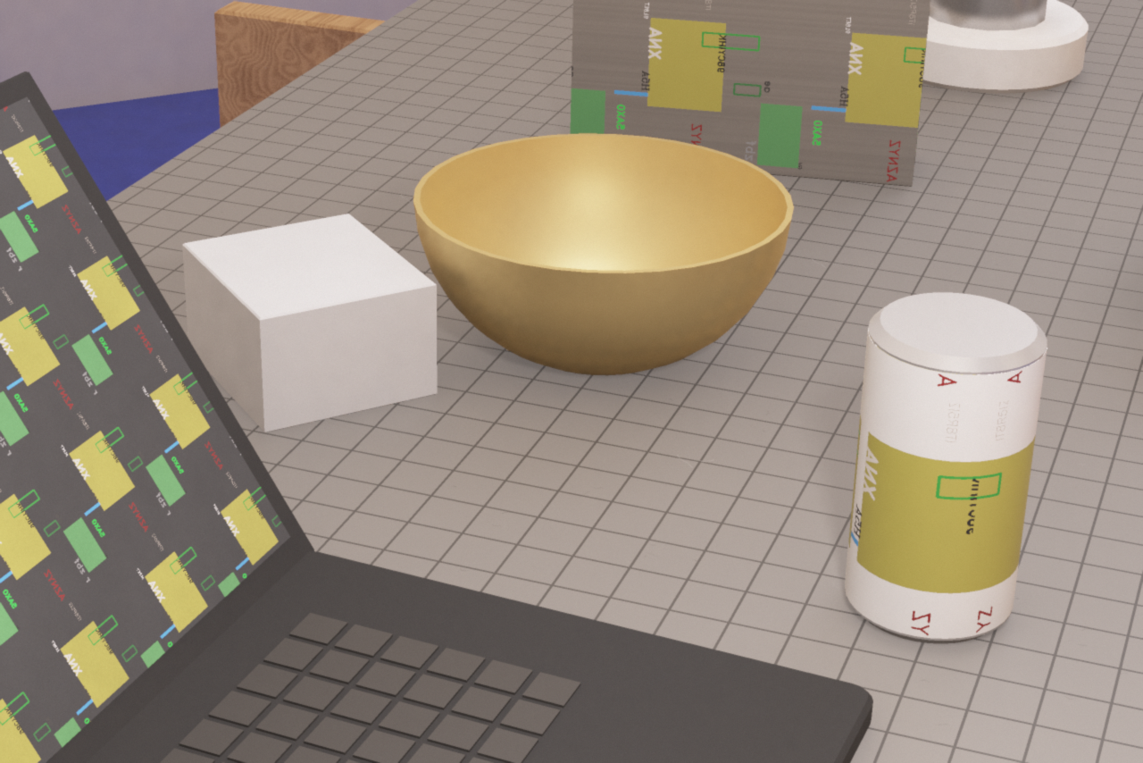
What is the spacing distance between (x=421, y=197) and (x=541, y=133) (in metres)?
0.314

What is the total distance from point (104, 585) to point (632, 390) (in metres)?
0.329

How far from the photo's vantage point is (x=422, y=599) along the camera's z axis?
32.81 inches

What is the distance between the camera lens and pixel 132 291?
0.831 m

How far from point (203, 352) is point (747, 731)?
0.387m

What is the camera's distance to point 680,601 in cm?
85.9

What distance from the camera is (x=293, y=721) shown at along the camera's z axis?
0.758 m

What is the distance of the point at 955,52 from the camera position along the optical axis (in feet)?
4.676

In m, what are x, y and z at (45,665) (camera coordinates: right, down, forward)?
(-0.178, 0.096, 0.735)

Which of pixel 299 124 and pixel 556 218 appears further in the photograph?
pixel 299 124

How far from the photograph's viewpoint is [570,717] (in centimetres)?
76.6

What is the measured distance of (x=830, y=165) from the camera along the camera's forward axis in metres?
1.279

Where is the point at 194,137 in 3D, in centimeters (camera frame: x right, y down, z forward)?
(-64.5, -41.7, 371.2)

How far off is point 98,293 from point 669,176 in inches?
15.25

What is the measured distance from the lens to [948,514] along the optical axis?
0.806 m

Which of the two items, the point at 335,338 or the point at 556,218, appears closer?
the point at 335,338

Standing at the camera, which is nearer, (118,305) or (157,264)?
(118,305)
